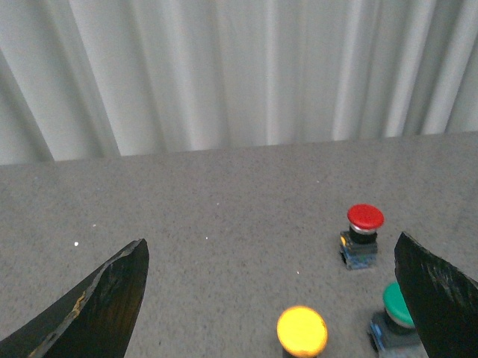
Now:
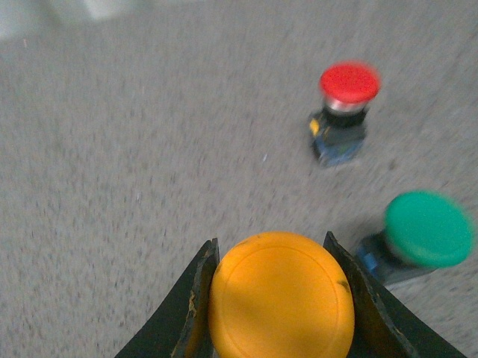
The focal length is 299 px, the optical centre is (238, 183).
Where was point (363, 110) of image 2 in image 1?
[375, 234]
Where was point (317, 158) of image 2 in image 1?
[344, 262]
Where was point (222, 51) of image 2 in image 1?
[280, 182]
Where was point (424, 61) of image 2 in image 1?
[424, 206]
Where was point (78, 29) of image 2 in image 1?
[180, 154]
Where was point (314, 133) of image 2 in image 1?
[343, 245]
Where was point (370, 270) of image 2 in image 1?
[377, 336]
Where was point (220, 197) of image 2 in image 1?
[276, 280]
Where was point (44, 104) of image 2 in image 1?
[156, 202]
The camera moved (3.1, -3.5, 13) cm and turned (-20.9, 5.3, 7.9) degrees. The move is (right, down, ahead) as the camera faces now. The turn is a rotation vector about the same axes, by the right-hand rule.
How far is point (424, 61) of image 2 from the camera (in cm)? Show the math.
Same point in image 1: (424, 206)
Lens distortion: small
Without the rotation = (424, 206) rotated by (20.9, -5.3, -7.9) degrees = (390, 72)
Parallax in x = 390 - 424 = -34 px
Pixels from centre = 390 - 238 = 152 px
Depth = (focal length * move right - pixels from centre * move ahead) / parallax = (299 * 3.1 - 152 * 13) / (-34) = (926.9 - 1976) / (-34) = -1049.1 / (-34) = 30.9 cm
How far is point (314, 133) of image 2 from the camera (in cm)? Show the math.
Same point in image 1: (343, 245)
Lens distortion: small
Without the rotation = (343, 245) rotated by (20.9, -5.3, -7.9) degrees = (312, 122)
Parallax in y = 122 - 133 = -11 px
Pixels from centre = 122 - 183 = -61 px
Depth = (focal length * move down - pixels from centre * move ahead) / parallax = (299 * (-3.5) - (-61) * 13) / (-11) = (-1046.5 - (-793)) / (-11) = -253.5 / (-11) = 23.0 cm
